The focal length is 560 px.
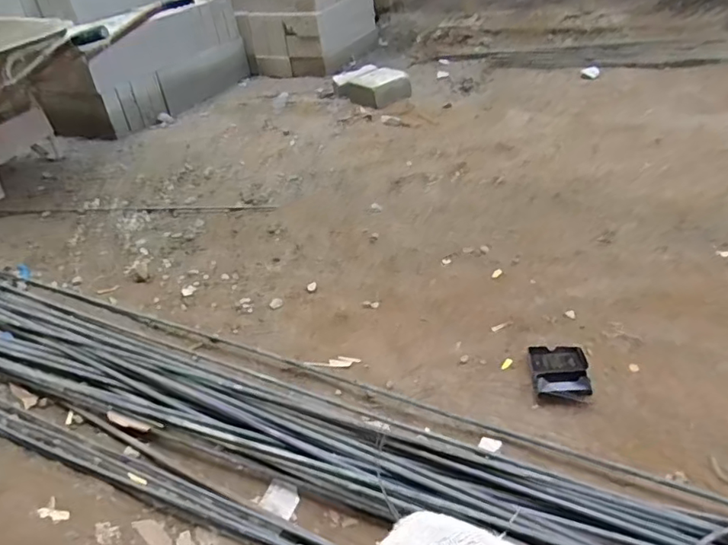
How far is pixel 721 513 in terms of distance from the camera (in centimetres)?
75.4

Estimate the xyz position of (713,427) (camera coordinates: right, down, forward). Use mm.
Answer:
(543, 242, 879)

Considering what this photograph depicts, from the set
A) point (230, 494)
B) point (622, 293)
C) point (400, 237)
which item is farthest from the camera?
point (400, 237)

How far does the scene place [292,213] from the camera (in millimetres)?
1577

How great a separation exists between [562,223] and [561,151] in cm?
45.7

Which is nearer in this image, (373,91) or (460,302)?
(460,302)

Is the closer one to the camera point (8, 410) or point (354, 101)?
point (8, 410)

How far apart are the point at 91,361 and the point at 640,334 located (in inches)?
41.93

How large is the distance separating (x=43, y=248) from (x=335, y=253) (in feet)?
2.634

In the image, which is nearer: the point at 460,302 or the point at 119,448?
the point at 119,448

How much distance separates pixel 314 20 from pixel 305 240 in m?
1.535

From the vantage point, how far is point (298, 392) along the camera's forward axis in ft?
3.281

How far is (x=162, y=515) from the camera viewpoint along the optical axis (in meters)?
0.827

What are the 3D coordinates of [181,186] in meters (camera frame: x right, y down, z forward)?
(-0.598, -0.281, 1.818)

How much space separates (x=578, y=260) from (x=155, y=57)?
1.844 metres

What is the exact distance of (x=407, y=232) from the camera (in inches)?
57.94

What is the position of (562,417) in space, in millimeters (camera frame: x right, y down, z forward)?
(322, 236, 912)

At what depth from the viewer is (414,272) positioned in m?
1.316

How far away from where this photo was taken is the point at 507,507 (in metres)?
0.762

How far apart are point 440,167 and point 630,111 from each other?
2.579ft

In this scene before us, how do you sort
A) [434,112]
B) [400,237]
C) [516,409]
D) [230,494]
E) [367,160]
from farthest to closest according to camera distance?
[434,112] > [367,160] > [400,237] > [516,409] > [230,494]

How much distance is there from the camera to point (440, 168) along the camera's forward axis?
174.1 centimetres

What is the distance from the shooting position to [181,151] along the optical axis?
2.056 m
